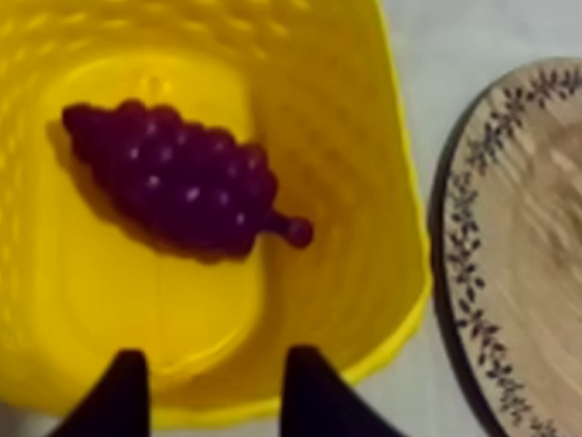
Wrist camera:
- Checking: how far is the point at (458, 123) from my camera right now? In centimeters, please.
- Approximately 42.5 centimeters.
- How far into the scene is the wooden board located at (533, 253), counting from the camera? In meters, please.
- Approximately 0.406 meters.
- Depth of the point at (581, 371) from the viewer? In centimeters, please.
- Approximately 39.1 centimeters.
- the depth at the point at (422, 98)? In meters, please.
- Approximately 0.424 meters.
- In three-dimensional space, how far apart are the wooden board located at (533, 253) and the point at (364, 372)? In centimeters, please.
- Approximately 21.5 centimeters.
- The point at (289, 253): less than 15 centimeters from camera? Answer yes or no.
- No.
